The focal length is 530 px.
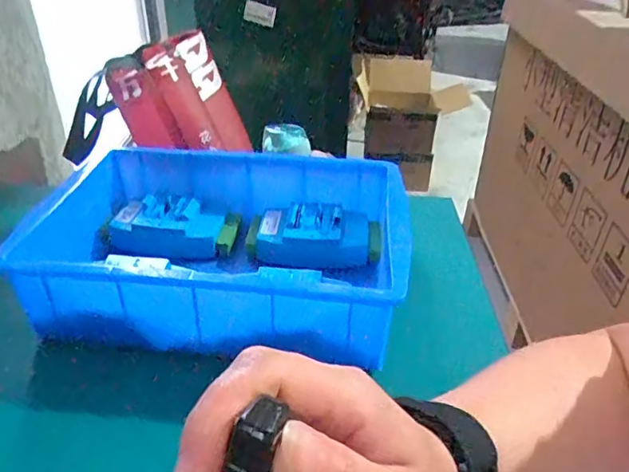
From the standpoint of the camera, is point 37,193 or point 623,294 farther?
point 623,294

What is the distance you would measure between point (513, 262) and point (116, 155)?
116.9 cm

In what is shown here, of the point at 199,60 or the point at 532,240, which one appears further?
the point at 532,240

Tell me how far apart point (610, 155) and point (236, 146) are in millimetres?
827

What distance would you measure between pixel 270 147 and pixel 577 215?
2.762 feet

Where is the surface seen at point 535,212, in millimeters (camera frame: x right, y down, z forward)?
(587, -63, 1401)

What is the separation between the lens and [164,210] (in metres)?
0.505

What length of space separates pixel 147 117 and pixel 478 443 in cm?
47.4

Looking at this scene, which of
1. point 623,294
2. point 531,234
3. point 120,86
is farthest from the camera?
point 531,234

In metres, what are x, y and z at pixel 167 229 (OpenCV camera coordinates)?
(-0.136, -0.006, 0.487)

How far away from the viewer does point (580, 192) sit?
1.228 metres

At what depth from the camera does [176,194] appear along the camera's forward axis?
0.512m

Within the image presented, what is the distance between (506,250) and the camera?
1.411 metres

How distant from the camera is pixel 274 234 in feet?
1.605

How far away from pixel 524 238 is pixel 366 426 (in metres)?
1.321

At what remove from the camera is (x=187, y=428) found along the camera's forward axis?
14.6 cm

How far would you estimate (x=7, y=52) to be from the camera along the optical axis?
864 millimetres

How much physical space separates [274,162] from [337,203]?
7.5 centimetres

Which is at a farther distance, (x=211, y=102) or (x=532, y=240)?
(x=532, y=240)

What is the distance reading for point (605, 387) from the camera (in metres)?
0.316

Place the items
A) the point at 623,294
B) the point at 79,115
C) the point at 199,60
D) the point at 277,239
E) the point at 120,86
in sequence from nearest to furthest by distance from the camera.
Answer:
the point at 277,239 → the point at 120,86 → the point at 79,115 → the point at 199,60 → the point at 623,294

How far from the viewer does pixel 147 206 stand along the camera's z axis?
0.507 meters

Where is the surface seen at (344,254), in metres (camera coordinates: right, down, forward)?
(0.027, 0.017, 0.484)
